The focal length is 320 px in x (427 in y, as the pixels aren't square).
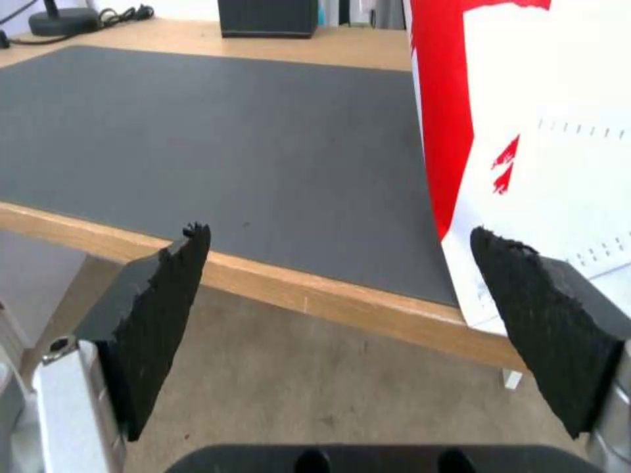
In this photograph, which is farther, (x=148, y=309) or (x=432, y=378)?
(x=432, y=378)

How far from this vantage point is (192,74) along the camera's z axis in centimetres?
55.6

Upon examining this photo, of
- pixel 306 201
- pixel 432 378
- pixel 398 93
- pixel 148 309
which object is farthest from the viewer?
pixel 432 378

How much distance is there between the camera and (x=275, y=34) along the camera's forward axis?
706mm

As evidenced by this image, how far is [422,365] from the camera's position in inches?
46.70

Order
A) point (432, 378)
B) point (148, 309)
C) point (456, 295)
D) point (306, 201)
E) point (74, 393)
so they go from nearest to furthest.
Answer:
1. point (74, 393)
2. point (148, 309)
3. point (456, 295)
4. point (306, 201)
5. point (432, 378)

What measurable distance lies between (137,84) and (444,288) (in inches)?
20.85

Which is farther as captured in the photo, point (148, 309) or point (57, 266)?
point (57, 266)

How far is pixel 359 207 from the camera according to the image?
12.19 inches

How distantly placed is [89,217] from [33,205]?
2.67 inches

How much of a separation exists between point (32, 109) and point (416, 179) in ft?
1.780

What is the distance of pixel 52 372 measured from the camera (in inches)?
2.67

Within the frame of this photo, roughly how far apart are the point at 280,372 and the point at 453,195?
1.055 meters

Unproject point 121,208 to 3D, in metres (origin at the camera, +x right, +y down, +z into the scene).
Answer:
(-0.191, -0.021, 0.312)

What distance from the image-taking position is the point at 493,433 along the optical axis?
1033mm

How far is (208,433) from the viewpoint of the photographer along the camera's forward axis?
3.385ft

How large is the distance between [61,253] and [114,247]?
1396 mm

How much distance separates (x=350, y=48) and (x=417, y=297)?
52.2cm

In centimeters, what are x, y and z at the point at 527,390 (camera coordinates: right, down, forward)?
(74.8, 40.8, 112.5)

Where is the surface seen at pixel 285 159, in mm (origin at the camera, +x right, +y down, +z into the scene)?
(-35, -67, 367)

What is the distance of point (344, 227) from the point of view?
0.954 feet

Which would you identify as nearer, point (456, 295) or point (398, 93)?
point (456, 295)

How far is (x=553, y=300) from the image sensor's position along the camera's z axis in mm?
90
